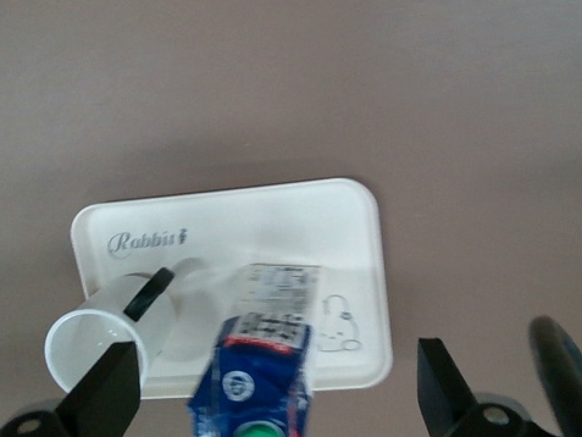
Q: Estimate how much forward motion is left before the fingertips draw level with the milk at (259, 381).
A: About 12.0 cm.
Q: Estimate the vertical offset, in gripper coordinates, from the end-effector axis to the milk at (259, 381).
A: Move 8.3 cm down.
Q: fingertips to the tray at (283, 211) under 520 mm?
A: yep
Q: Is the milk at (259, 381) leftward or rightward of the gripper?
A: Left, as far as I can tell.
